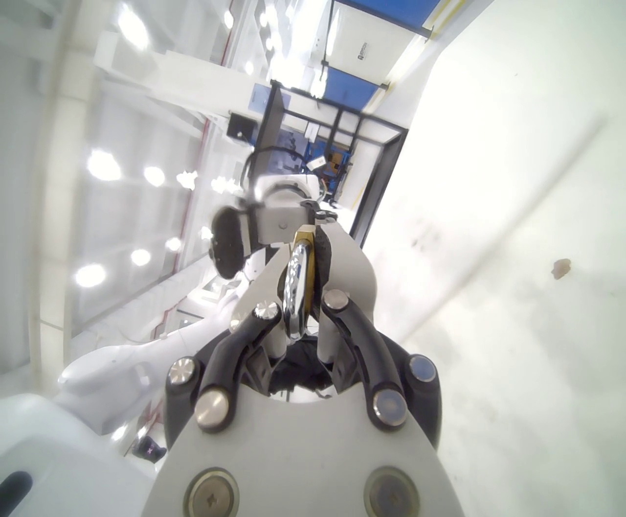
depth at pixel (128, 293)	14.8 feet.
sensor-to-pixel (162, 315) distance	17.3 feet.
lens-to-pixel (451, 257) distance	0.8 feet.
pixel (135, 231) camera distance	13.8 feet.
